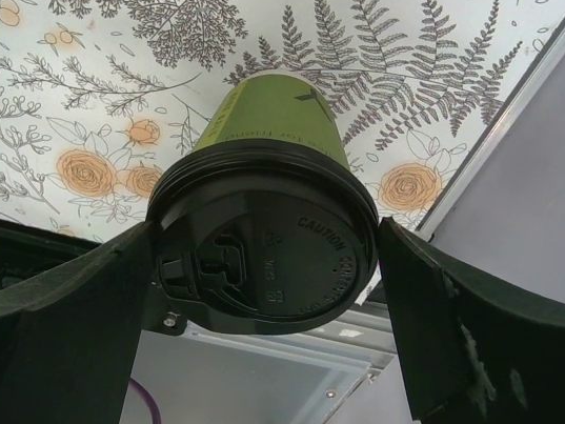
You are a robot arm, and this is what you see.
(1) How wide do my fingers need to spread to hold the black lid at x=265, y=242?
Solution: approx. 0.073 m
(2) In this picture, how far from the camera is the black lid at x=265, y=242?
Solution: approx. 0.139 m
